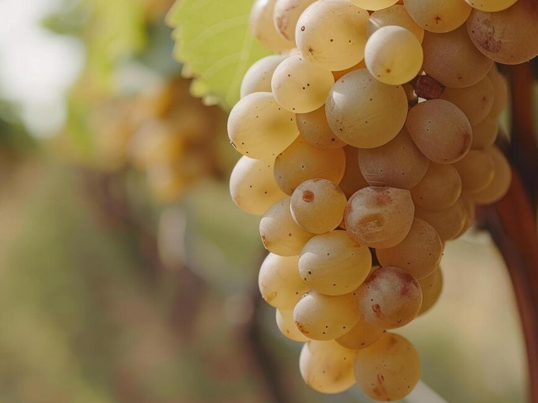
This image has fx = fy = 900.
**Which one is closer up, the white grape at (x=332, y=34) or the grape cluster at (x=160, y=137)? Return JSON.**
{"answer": "white grape"}

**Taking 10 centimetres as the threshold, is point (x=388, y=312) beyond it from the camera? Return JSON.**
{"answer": true}

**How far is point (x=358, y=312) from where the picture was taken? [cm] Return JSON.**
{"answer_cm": 19.2}

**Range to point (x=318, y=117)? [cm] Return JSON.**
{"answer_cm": 19.3}

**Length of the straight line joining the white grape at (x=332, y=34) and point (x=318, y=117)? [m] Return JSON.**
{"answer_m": 0.019}

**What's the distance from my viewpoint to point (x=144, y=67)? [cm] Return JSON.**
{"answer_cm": 61.2}

